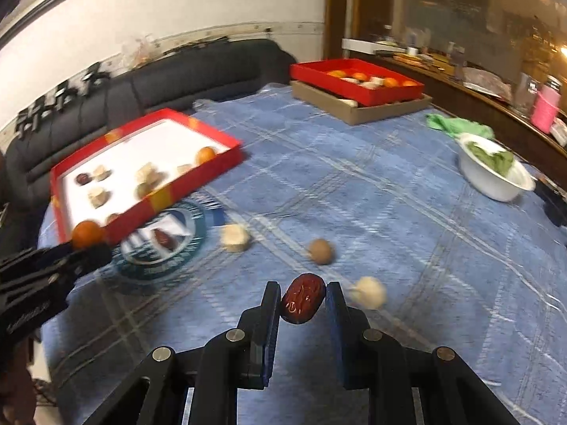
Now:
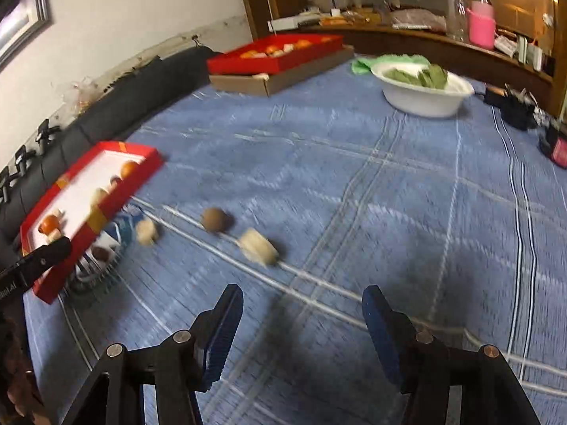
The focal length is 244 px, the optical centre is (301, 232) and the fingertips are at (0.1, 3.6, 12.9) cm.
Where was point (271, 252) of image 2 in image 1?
[383, 301]
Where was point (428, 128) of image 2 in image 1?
[490, 208]
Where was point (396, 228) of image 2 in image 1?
[464, 298]
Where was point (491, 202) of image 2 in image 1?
[526, 290]
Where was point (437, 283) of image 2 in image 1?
[482, 348]
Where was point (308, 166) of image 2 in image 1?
[401, 221]
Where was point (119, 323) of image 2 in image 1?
[186, 327]
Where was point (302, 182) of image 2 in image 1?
[397, 236]
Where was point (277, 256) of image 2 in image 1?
[384, 304]
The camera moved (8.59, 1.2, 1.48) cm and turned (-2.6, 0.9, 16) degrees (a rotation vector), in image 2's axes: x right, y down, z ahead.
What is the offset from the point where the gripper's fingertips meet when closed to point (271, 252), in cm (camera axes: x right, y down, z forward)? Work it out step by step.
Same point in image 1: (383, 301)
Lens distortion: small
Without the rotation = (383, 301) rotated by (2.6, -0.9, -16) degrees = (392, 265)
Parallax in x = 392 - 271 = 121 px
Pixels from centre = 392 - 301 = 91 px
Depth = (focal length * move right - pixels from centre * move ahead) / parallax = (244 * 8.59 - 91 * 1.48) / 121 = (2095.96 - 134.68) / 121 = 1961.28 / 121 = 16.2 cm
Right of the camera = (x - centre x) * depth / focal length = (271 - 301) * 16.2 / 244 = -2.0 cm
Down from the camera = (y - centre y) * depth / focal length = (252 - 232) * 16.2 / 244 = 1.3 cm
From the fingertips = (right, down, depth) - fingertips = (-2.0, 1.3, 16.2) - (0.1, 3.6, 12.9) = (-2.1, -2.3, 3.3) cm
Would the fingertips close on that exact spot? no
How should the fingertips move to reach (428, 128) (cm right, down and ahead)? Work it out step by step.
Same point in image 1: (490, 208)
Lens distortion: too large to triangulate
Depth by eye ≈ 25.2 cm
Right of the camera ≈ 15.8 cm
Down from the camera ≈ -12.8 cm
From the fingertips = (right, down, depth) - fingertips = (15.8, -12.8, 25.2) - (0.1, 3.6, 12.9) = (15.7, -16.4, 12.3) cm
Would the fingertips close on that exact spot? no
